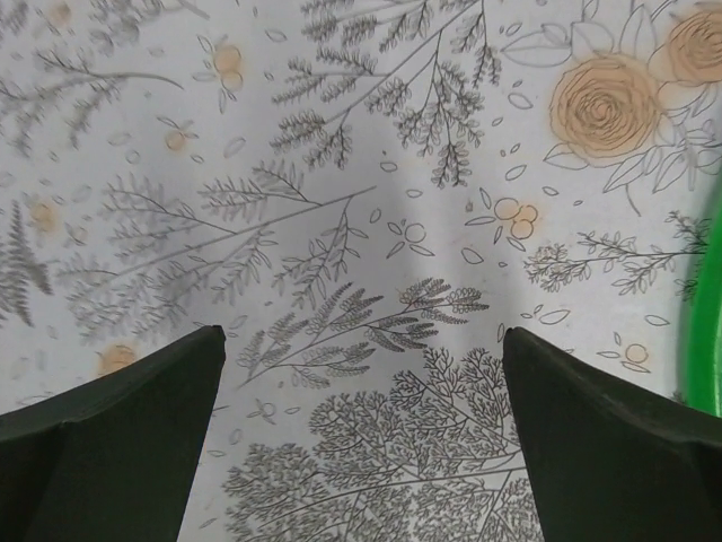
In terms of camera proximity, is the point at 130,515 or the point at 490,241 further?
the point at 490,241

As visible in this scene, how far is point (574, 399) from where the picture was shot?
9.8 cm

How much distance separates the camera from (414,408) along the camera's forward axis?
0.19 meters

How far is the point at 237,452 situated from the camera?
211mm

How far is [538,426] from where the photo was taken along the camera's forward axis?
0.392 feet

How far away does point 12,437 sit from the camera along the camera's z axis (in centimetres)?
6.9

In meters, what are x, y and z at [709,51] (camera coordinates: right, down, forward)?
(0.127, -0.080, 0.173)

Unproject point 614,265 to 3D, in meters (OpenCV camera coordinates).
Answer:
(0.095, -0.002, 0.179)

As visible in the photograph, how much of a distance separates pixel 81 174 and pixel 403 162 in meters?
0.15

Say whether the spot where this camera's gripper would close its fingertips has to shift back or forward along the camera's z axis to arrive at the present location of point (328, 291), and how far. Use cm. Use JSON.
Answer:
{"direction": "forward", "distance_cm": 5.4}

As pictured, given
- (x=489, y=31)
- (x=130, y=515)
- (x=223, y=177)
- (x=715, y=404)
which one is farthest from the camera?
(x=223, y=177)

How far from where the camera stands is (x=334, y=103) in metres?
0.20

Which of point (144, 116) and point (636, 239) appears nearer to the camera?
point (636, 239)

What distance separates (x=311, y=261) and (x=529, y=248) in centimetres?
8.8

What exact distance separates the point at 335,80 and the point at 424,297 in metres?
0.10

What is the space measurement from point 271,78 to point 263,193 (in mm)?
50

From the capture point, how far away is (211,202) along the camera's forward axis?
215 millimetres

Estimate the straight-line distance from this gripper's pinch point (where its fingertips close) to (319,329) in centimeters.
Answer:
5.7

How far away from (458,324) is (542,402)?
0.07 m

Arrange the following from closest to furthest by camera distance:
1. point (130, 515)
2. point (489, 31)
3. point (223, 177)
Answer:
point (130, 515), point (489, 31), point (223, 177)

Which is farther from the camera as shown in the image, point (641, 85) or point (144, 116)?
point (144, 116)

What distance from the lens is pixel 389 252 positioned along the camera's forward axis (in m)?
0.20

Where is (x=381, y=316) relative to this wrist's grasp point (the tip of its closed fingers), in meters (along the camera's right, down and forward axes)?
(0.008, -0.002, 0.048)

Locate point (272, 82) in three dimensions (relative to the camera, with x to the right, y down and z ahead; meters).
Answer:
(-0.038, -0.081, 0.210)

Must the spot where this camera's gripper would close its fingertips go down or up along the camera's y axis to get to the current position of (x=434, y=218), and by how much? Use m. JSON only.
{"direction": "up", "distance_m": 0.041}

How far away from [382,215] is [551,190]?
0.07 m

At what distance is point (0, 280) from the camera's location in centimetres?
24.0
